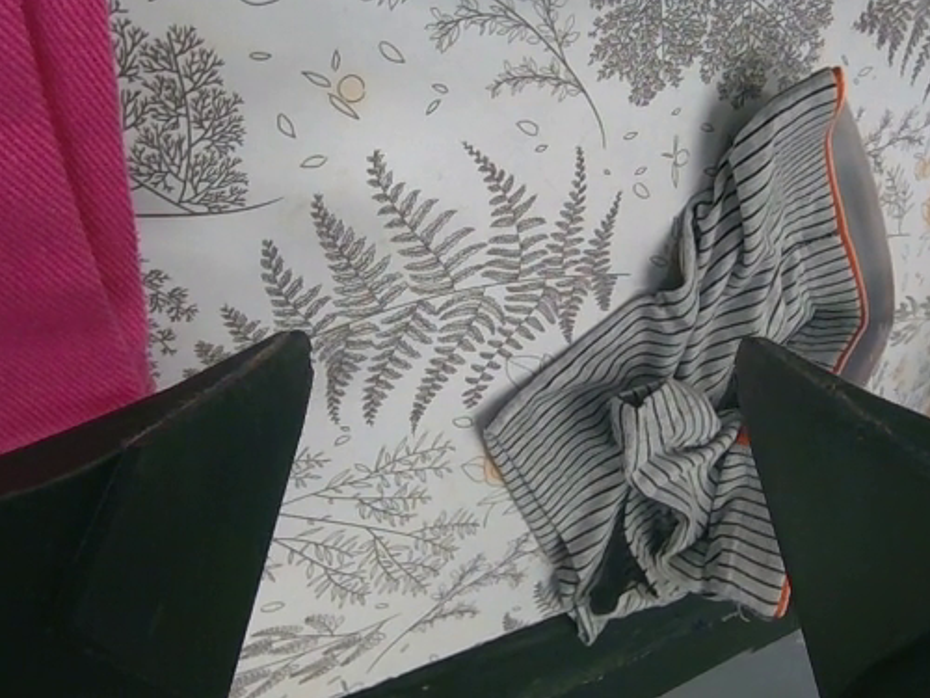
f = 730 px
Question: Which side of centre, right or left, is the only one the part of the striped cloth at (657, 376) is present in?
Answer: Right.

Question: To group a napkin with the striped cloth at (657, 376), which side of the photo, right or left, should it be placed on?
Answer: Right.

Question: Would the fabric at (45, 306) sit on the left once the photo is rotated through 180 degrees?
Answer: No.

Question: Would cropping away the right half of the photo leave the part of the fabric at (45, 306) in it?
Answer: Yes.

